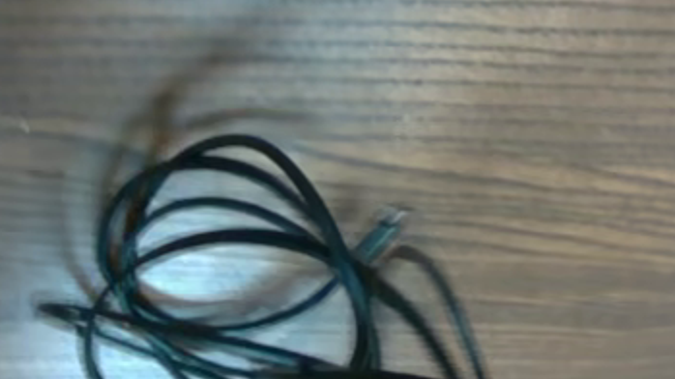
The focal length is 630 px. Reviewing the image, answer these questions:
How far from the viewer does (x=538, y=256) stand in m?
0.29

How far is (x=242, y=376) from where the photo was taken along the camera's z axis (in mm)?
280

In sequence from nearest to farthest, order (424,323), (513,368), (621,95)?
1. (621,95)
2. (424,323)
3. (513,368)

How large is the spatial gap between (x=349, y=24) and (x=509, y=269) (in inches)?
5.47

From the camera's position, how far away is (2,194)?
0.23 meters

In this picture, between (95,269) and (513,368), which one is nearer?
(95,269)

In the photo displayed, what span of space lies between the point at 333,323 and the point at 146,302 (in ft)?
0.26

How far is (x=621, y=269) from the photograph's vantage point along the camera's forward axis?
1.009 ft

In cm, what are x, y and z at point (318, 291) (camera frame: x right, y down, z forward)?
(-0.8, 4.4, 27.1)

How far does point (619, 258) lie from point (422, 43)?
6.13 inches

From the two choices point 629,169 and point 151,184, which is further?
point 629,169

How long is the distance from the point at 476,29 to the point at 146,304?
0.17 m

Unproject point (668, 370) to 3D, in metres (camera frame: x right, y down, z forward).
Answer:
(0.191, 0.105, 0.348)

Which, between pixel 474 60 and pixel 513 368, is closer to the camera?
pixel 474 60

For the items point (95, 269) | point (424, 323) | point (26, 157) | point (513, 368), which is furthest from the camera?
point (513, 368)

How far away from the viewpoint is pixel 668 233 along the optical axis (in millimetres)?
305

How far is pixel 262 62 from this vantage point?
0.23m

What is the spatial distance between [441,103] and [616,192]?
10.3 centimetres

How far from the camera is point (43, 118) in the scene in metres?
0.22

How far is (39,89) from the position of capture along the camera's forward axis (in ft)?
0.70

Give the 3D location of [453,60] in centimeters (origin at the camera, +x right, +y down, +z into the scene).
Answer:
(4.5, -4.9, 24.2)

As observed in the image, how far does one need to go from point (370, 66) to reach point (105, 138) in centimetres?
9.8

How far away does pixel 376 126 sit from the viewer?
0.25m
